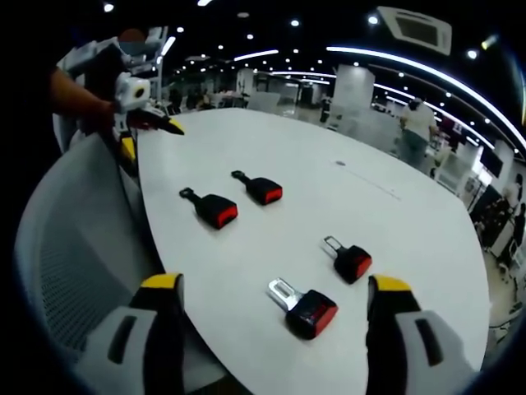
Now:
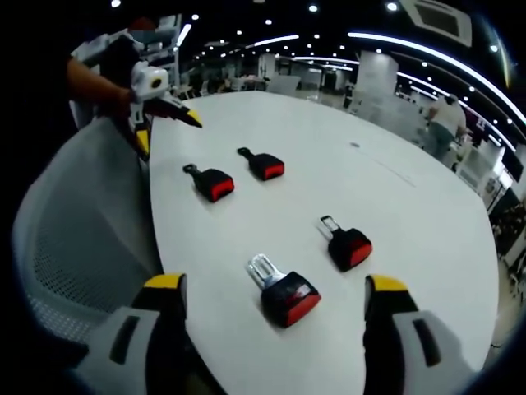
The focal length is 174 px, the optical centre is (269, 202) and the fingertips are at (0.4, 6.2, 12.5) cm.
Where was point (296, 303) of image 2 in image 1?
[319, 316]
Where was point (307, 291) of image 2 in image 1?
[327, 305]
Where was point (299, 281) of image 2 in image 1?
[319, 297]
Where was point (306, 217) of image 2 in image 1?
[309, 239]
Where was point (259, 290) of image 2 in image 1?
[282, 310]
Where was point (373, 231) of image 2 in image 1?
[370, 245]
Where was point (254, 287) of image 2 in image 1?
[276, 308]
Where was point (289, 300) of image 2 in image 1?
[313, 314]
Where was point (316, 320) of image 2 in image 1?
[336, 330]
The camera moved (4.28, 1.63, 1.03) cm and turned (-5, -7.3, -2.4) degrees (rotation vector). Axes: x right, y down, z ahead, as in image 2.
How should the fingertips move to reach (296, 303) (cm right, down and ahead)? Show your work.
Match in image 1: (319, 316)
Lens distortion: too large to triangulate
Depth by eye ≈ 14.0 cm
Right of the camera ≈ 2.5 cm
Down from the camera ≈ 9.3 cm
Offset = (right, down, depth) - fingertips = (2.5, 9.3, 14.0) - (0.4, 6.2, 12.5) = (2.1, 3.1, 1.5) cm
Between the fingers? no
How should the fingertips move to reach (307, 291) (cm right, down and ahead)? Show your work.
Match in image 1: (327, 305)
Lens distortion: too large to triangulate
Depth by eye ≈ 14.8 cm
Right of the camera ≈ 3.7 cm
Down from the camera ≈ 8.5 cm
Offset = (right, down, depth) - fingertips = (3.7, 8.5, 14.8) - (0.4, 6.2, 12.5) = (3.3, 2.3, 2.3) cm
Between the fingers? no
